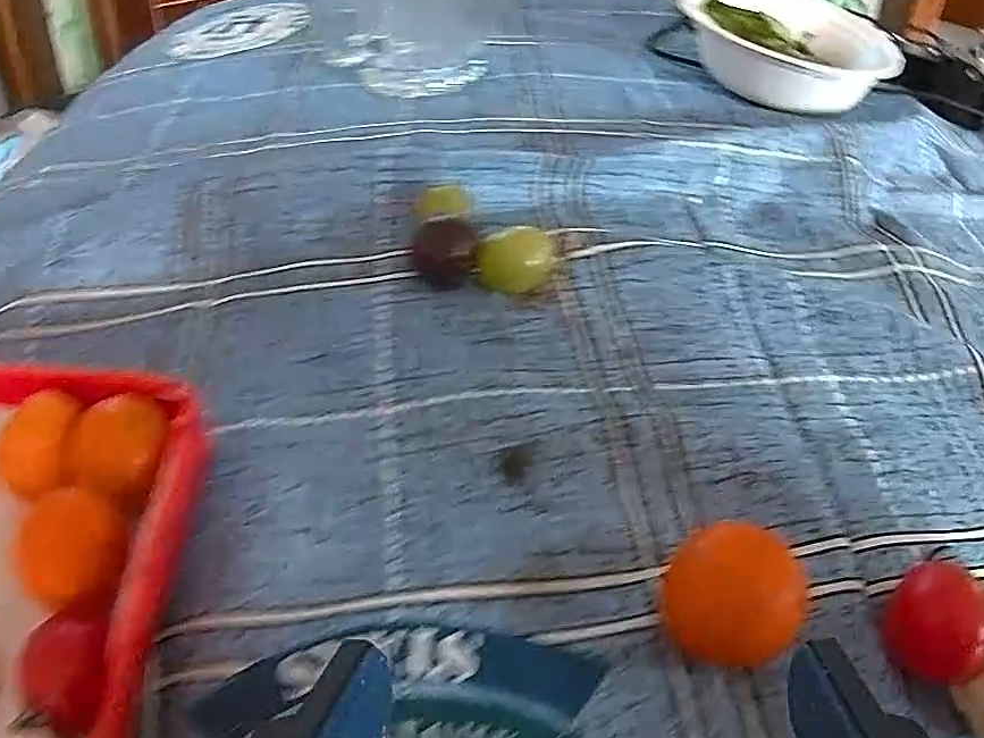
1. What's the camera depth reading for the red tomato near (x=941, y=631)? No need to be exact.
0.16 m or so.
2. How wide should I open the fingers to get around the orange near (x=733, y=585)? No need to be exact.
It measures about 0.04 m.
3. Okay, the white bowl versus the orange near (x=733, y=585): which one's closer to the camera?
Looks like the orange.
